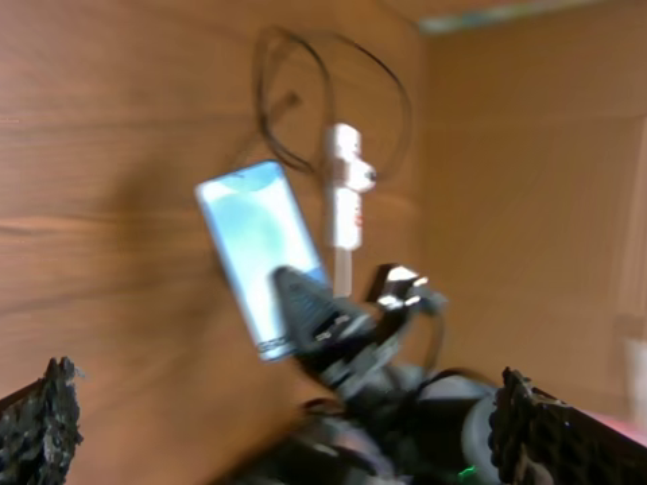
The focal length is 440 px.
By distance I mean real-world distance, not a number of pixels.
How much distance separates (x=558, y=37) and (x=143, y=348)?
3.133ft

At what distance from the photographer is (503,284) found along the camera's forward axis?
101.9cm

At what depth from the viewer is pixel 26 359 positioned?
36.3cm

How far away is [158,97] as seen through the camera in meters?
0.45

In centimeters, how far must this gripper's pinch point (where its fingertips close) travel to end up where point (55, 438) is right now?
4.7

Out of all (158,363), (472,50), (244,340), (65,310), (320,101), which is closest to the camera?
(65,310)

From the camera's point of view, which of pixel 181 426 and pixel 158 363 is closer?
pixel 158 363

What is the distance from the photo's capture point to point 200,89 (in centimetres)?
50.0

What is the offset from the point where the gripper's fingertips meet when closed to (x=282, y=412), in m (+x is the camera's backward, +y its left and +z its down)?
(-0.601, 0.058, 0.239)

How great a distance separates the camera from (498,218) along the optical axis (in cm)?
101.1

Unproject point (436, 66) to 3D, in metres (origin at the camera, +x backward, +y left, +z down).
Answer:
(-1.045, -0.262, -0.412)

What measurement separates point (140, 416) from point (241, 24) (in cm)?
48.6

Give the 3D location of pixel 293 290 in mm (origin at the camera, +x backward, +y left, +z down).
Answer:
(-364, 26, 40)

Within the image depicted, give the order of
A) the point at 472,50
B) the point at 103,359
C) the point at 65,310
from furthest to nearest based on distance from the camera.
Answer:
the point at 472,50 → the point at 103,359 → the point at 65,310

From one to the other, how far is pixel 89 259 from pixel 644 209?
95.6cm

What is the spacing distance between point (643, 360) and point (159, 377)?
2.998 feet

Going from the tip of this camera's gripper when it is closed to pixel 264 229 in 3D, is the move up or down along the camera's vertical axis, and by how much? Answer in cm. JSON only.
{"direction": "up", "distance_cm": 4.5}

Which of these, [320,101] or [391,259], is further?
[391,259]

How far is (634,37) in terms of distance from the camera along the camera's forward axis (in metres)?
0.84

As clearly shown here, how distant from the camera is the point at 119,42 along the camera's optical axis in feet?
1.35

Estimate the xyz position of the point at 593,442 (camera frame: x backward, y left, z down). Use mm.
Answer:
(-69, -41, 31)

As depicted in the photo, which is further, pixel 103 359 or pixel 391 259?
pixel 391 259

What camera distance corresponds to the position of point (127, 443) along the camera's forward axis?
456 millimetres

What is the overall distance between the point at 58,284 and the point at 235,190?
18.7 cm

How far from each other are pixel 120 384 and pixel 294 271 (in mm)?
239

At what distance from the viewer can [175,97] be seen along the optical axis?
0.47 metres

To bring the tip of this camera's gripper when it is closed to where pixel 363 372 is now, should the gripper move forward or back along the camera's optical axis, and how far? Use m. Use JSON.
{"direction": "forward", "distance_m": 0.244}
